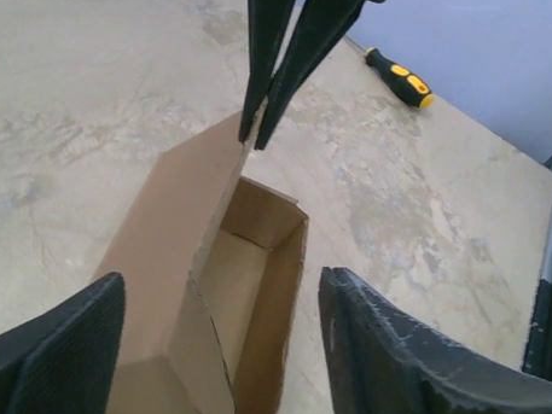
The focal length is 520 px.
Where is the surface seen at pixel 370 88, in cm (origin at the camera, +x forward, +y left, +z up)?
(60.4, -10.9, 13.8)

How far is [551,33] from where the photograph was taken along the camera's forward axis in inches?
24.03

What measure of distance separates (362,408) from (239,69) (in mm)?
471

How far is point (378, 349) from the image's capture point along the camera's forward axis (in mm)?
90

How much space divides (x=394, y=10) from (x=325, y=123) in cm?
25.6

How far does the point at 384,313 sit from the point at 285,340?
0.19 meters

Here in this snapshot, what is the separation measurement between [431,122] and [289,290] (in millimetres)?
365

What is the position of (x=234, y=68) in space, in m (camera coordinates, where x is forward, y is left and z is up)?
(0.529, 0.043, 0.143)

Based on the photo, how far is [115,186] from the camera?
372 mm

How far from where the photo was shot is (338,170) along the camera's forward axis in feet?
1.58

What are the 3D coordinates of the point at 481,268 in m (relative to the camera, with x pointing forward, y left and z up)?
(0.467, -0.181, -0.054)

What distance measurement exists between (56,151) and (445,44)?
0.51 metres

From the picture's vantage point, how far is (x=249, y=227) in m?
0.38

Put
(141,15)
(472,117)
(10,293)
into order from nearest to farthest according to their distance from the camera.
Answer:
1. (10,293)
2. (141,15)
3. (472,117)

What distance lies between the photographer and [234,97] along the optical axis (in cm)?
49.5

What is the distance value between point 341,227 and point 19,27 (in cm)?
33.2

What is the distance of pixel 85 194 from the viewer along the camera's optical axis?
1.171 feet

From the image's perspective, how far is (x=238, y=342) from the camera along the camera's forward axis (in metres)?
0.33

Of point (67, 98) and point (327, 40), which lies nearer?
point (327, 40)

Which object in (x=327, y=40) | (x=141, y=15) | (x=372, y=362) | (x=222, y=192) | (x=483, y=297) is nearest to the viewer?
(x=372, y=362)

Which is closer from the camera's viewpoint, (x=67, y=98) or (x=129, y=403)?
(x=129, y=403)

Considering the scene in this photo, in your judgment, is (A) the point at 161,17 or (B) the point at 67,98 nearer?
(B) the point at 67,98

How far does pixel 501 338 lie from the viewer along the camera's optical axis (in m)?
0.42
